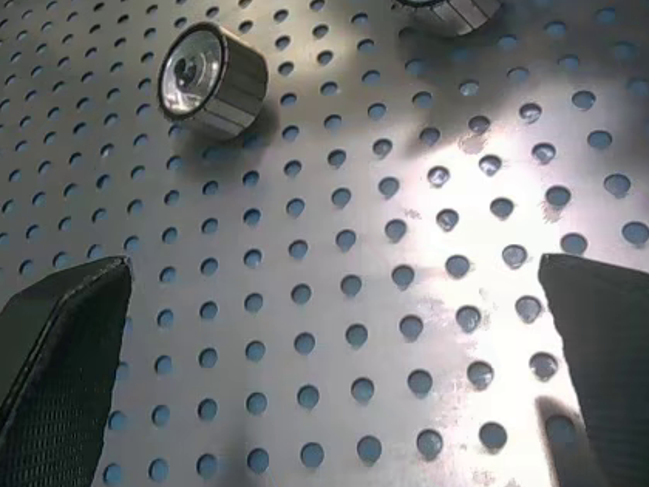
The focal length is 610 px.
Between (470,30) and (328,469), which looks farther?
(470,30)

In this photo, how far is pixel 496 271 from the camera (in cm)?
16.3

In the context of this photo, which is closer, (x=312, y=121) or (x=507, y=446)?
(x=507, y=446)

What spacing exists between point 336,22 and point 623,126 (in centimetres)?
10.4

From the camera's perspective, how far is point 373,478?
0.149 metres

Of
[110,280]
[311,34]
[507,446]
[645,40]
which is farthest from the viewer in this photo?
[311,34]

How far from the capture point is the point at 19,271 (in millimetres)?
211

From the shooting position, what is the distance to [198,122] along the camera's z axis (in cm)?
19.2

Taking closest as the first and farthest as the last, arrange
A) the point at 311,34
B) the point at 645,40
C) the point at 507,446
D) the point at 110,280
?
the point at 110,280
the point at 507,446
the point at 645,40
the point at 311,34

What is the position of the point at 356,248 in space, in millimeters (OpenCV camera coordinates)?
(9, 1, 178)

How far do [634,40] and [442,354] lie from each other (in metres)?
0.109

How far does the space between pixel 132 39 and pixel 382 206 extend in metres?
0.143

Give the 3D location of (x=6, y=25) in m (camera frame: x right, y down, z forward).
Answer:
(-0.160, -0.110, 0.282)

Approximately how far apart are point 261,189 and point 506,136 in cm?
7.7

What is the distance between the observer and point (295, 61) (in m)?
0.217

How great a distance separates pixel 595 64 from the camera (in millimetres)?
181

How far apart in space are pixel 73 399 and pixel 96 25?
0.234 meters

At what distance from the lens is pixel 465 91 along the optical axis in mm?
191

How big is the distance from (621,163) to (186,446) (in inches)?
5.55

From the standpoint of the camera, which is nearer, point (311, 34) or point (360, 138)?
point (360, 138)

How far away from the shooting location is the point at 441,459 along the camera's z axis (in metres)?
0.147

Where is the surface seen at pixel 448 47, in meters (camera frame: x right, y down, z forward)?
(0.041, -0.065, 0.199)

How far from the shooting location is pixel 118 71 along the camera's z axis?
0.804ft
